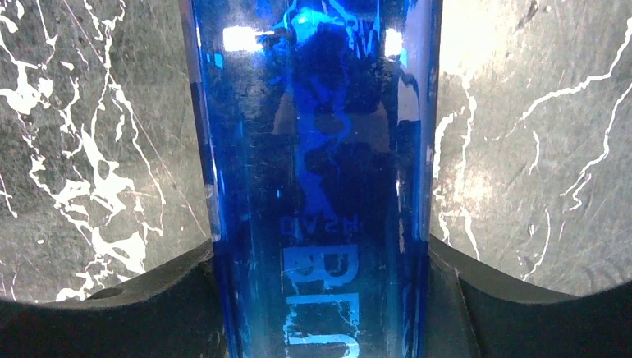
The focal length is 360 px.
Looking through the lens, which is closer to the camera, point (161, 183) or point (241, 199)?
point (241, 199)

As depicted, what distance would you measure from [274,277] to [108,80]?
118 millimetres

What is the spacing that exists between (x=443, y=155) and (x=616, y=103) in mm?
66

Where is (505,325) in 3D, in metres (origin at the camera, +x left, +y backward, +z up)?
(-0.032, -0.059, -0.025)

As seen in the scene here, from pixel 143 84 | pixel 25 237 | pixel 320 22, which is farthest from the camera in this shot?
pixel 25 237

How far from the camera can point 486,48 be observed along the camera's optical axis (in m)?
0.130

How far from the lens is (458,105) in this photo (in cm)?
13.7

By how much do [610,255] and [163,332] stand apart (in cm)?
17.5

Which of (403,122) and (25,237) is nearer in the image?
(403,122)

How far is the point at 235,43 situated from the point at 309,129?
25mm

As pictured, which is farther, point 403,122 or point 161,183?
point 161,183

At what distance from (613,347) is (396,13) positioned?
0.228 feet

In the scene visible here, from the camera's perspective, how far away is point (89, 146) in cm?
16.4

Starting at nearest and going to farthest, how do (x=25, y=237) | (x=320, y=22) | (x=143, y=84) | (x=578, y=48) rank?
(x=320, y=22), (x=578, y=48), (x=143, y=84), (x=25, y=237)

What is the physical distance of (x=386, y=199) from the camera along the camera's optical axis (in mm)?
90

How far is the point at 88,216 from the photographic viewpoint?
17.6 cm

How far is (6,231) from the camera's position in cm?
18.5

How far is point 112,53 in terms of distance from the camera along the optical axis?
150 millimetres

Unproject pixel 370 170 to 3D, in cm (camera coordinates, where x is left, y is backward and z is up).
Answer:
(-1.4, -8.8, 0.2)

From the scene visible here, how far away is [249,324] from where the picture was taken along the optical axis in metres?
0.099

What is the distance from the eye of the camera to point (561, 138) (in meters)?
0.136

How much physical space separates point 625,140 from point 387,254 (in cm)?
11.3

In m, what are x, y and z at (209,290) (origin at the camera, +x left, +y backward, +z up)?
(0.029, -0.098, -0.030)
